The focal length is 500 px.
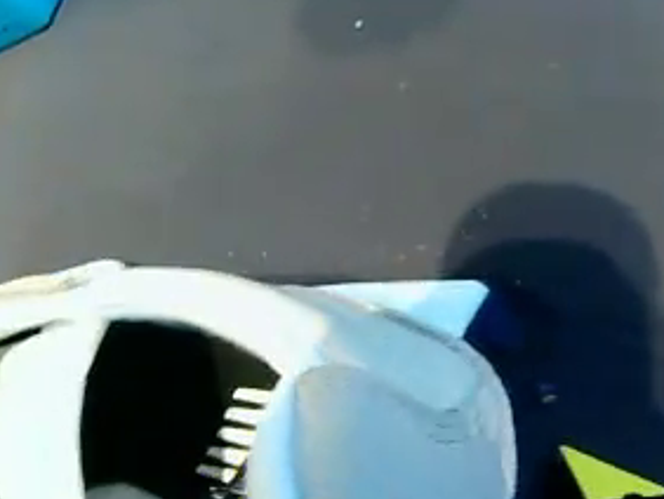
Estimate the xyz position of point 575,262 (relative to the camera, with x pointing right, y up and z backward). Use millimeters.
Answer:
(77, -4, -144)

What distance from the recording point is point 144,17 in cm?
24.4

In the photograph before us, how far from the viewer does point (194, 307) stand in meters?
0.090

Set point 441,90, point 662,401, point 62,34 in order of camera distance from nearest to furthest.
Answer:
point 662,401 < point 441,90 < point 62,34

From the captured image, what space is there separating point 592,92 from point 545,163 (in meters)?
0.033

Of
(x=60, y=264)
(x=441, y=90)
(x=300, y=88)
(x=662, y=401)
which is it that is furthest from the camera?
(x=60, y=264)

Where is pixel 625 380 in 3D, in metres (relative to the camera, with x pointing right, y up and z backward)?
(0.090, -0.042, -0.132)

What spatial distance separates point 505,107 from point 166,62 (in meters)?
0.165

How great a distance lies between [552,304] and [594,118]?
0.219 feet

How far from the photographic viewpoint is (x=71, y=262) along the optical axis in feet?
0.748

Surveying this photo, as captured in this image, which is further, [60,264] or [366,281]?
[60,264]

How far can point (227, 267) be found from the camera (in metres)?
0.191

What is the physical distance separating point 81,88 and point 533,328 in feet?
0.869

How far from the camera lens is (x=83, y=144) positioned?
0.241 metres

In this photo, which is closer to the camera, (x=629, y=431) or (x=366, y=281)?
(x=629, y=431)

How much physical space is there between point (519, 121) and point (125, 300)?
13.4 cm

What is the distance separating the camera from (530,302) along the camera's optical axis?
0.147m

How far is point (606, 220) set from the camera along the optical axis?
5.61 inches

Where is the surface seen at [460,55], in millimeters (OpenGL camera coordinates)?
(45, 73, -171)

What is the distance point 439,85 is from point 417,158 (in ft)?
0.097

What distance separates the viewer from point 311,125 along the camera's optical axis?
0.188 metres

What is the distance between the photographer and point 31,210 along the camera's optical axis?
251 millimetres
